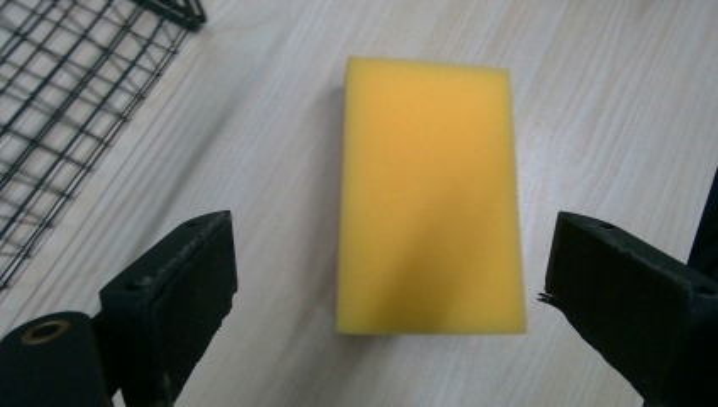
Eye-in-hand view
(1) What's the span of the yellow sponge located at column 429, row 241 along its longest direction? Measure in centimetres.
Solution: Roughly 10.4 centimetres.
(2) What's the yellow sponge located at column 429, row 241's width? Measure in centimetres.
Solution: Just about 6.8 centimetres.
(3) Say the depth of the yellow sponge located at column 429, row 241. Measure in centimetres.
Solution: About 13.7 centimetres from the camera.
